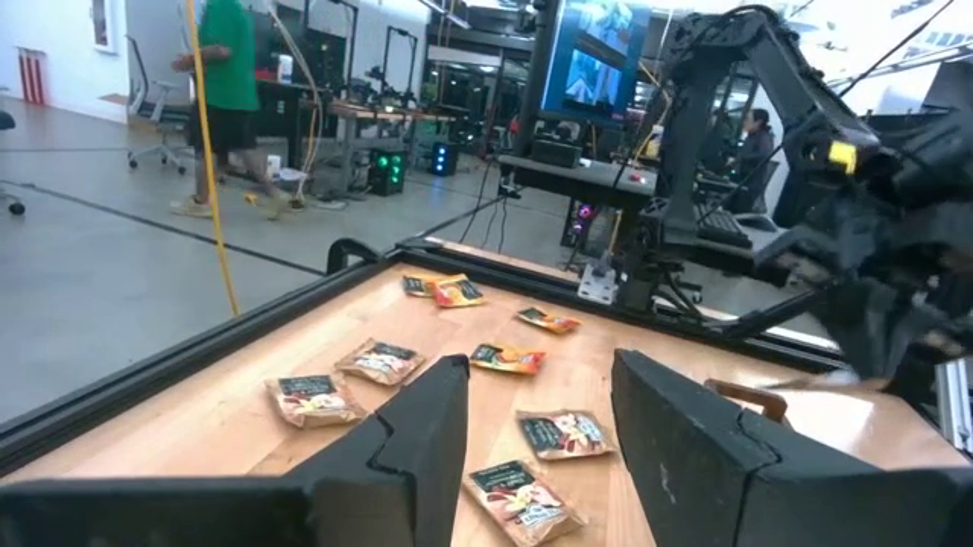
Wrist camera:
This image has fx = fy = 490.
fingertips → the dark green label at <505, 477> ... 274 mm
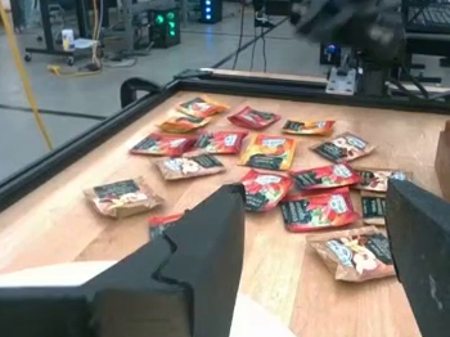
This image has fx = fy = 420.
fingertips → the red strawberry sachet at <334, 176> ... 376 mm
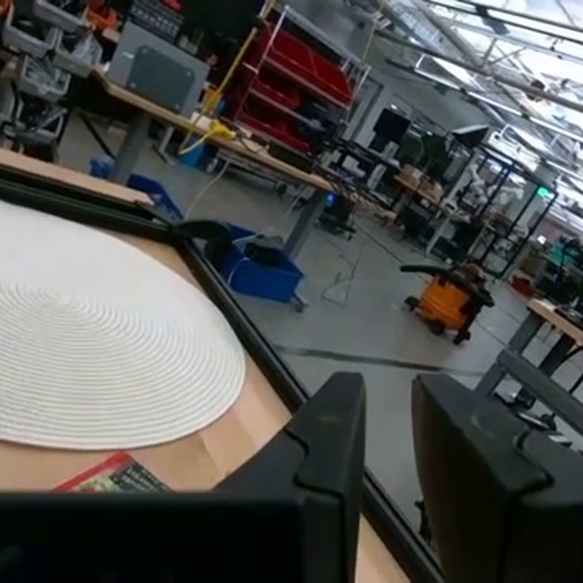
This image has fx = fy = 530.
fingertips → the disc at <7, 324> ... 396 mm
